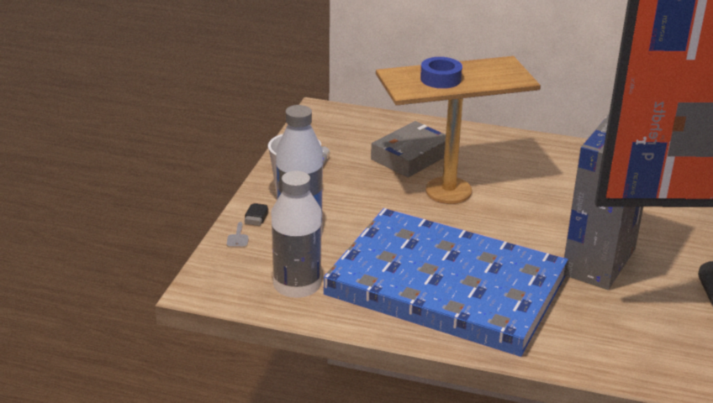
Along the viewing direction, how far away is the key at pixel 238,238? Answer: approx. 1.30 m
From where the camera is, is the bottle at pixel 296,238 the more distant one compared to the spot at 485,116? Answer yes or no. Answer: no
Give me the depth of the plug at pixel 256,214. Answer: approx. 1.33 m
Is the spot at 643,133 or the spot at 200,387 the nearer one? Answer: the spot at 643,133
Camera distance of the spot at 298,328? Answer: approx. 1.17 m
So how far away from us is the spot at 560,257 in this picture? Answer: approx. 1.25 m
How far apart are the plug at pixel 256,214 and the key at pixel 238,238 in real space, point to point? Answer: approx. 0.05 m
